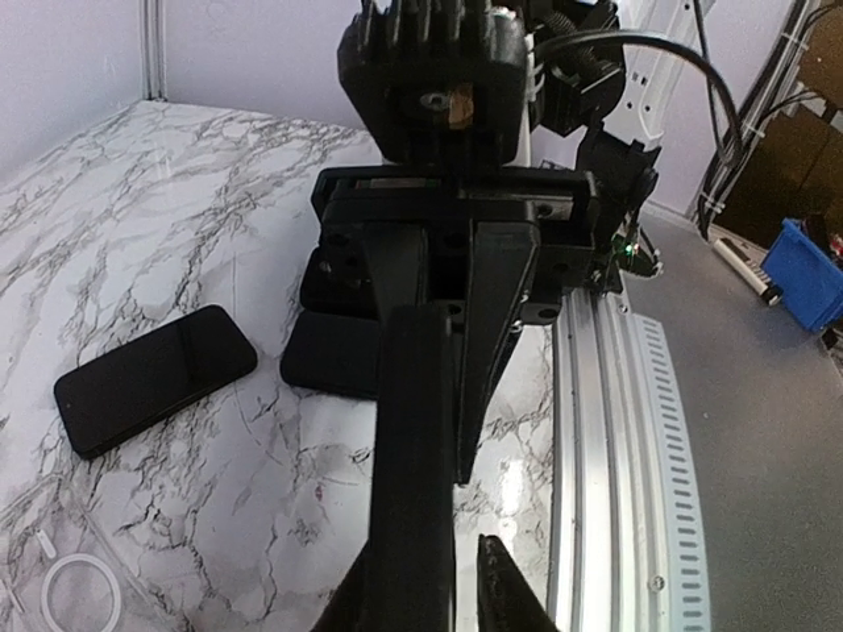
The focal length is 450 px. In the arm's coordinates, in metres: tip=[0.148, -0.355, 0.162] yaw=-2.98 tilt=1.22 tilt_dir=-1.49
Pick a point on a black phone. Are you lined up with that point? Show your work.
Black phone: at (153, 375)
Where the gripper would land if lowered vertically: (374, 624)
Offset right in the picture ≈ -0.165 m
Offset up in the picture ≈ 0.133 m
Picture right, in the arm's axes = (cos(yaw), sin(yaw)) = (cos(-2.98), sin(-2.98)) = (-0.987, -0.161)
Picture up, in the arm's axes = (-sin(yaw), cos(yaw)) = (0.161, -0.987)
Move = offset right · picture right + offset up · picture up = -0.165 · (-0.987, -0.161) + 0.133 · (0.161, -0.987) = (0.184, -0.105) m
New position = tip + move = (0.148, -0.355) + (0.184, -0.105) = (0.332, -0.460) m
Length of the move = √(0.184² + (-0.105)²) = 0.212 m
Lined up (within 0.02 m)? 0.212 ≥ 0.02, so no
